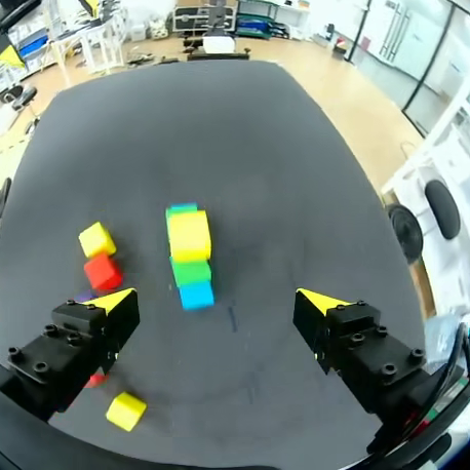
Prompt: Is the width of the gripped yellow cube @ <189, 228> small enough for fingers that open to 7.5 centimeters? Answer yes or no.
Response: Yes

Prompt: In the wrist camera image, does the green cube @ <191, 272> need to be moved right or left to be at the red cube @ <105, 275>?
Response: left

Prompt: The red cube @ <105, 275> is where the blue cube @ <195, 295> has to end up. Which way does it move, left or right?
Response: left

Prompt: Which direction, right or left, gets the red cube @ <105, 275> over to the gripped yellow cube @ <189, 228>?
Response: right

